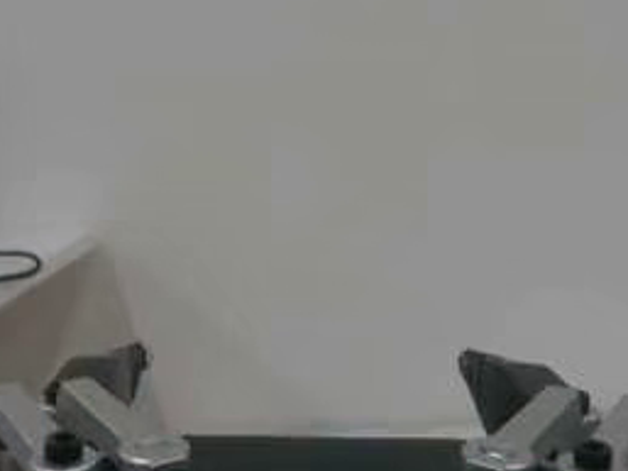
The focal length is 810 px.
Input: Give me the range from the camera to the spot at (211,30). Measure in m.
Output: 0.707
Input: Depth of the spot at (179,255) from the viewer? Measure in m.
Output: 0.747
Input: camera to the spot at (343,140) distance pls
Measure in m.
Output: 0.712
